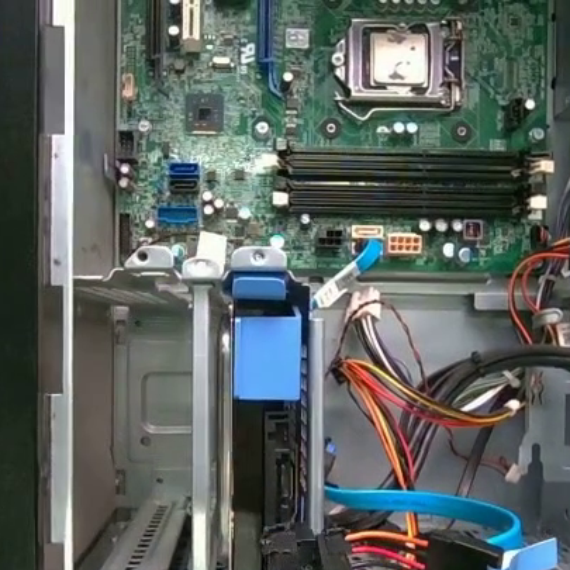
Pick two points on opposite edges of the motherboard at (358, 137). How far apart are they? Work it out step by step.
True size ≈ 24.4 cm
Edges: (117, 137), (545, 137)
Apparent size = 545 − 117 = 428 px
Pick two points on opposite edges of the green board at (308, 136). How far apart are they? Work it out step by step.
True size ≈ 23.4 cm
Edges: (134, 136), (541, 136)
Apparent size = 541 − 134 = 407 px
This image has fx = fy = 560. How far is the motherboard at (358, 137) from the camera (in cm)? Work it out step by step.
Distance from the camera = focal length × true size ÷ apparent size = 560 × 24.4 ÷ 428 = 31.9 cm
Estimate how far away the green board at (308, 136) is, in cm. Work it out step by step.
Distance from the camera = focal length × true size ÷ apparent size = 560 × 23.4 ÷ 407 = 32.2 cm
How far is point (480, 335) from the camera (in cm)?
33.3
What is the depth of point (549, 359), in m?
0.256
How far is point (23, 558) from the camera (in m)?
0.161
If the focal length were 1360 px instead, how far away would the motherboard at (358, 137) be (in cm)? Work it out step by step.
Distance from the camera = focal length × true size ÷ apparent size = 1360 × 24.4 ÷ 428 = 77.5 cm
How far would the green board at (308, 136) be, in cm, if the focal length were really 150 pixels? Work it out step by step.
Distance from the camera = focal length × true size ÷ apparent size = 150 × 23.4 ÷ 407 = 8.6 cm
